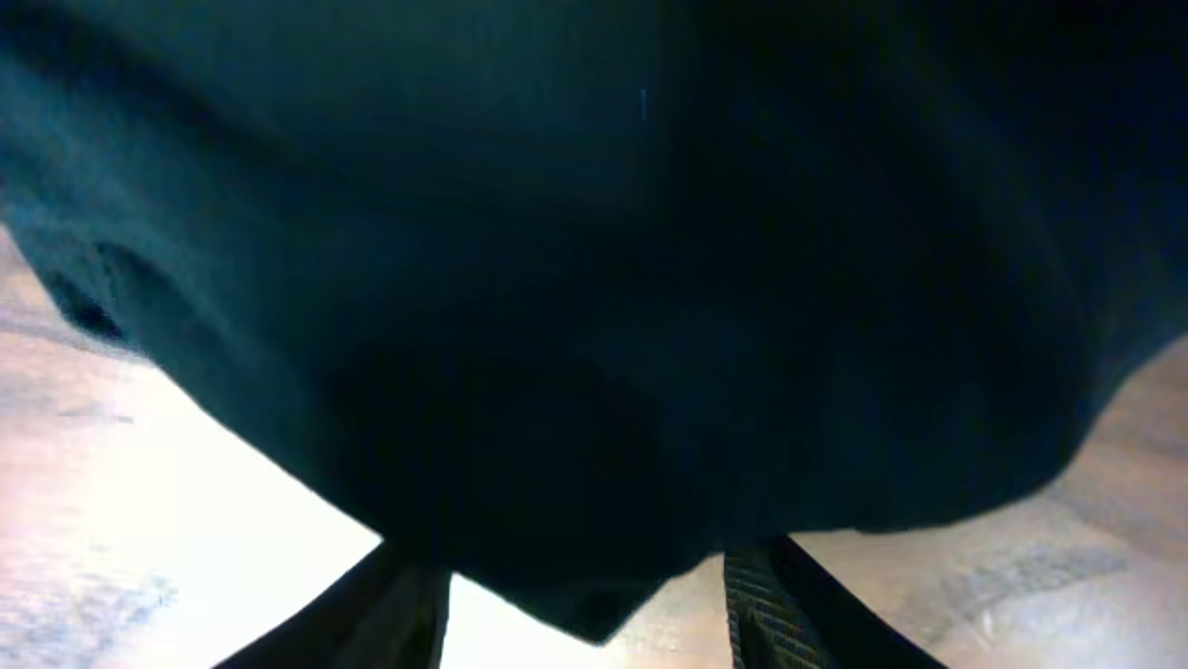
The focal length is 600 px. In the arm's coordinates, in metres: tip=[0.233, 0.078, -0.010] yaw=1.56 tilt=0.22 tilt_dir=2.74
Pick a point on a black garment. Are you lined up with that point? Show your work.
Black garment: pixel (658, 281)
Spot straight below the gripper: (585, 537)
Gap right in the image ≈ 0.011 m
Gap up in the image ≈ 0.042 m
Image right, in the arm's axes = (cos(yaw), sin(yaw)) = (cos(1.56), sin(1.56)) = (0.011, 1.000)
Image up, in the arm's axes = (-sin(yaw), cos(yaw)) = (-1.000, 0.011)
Move = gap right * image right + gap up * image up = 0.011 * (0.011, 1.000) + 0.042 * (-1.000, 0.011) = (-0.042, 0.011) m
Goal = tip + move = (0.233, 0.078) + (-0.042, 0.011) = (0.191, 0.089) m
Length of the move = sqrt((-0.042)^2 + 0.011^2) = 0.043 m
Lined up (within 0.02 m)? 0.043 >= 0.02, so no
